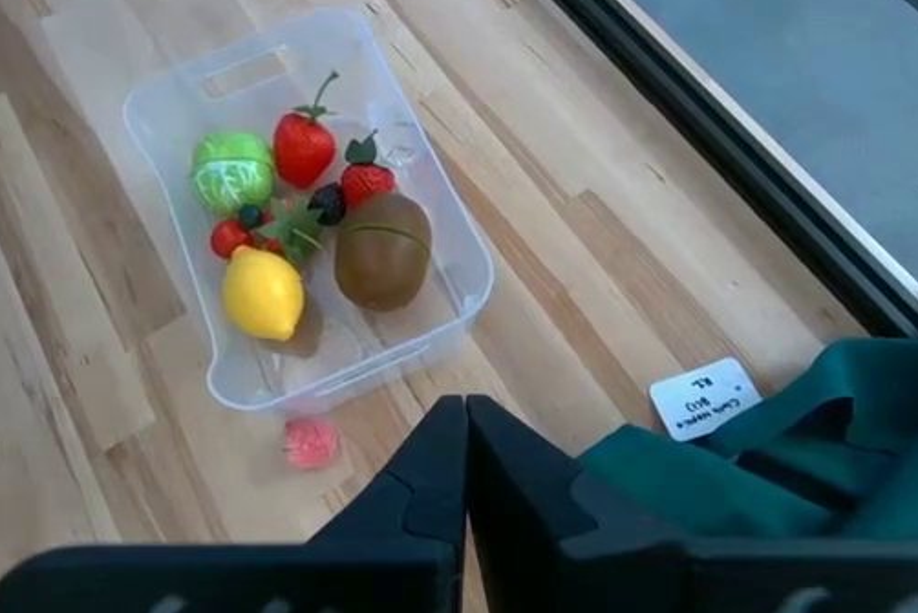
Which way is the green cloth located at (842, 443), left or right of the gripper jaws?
Right
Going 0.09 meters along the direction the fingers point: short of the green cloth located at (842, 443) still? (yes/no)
Yes
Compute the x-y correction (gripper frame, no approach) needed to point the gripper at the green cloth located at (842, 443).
0.223 meters right, 0.116 meters down
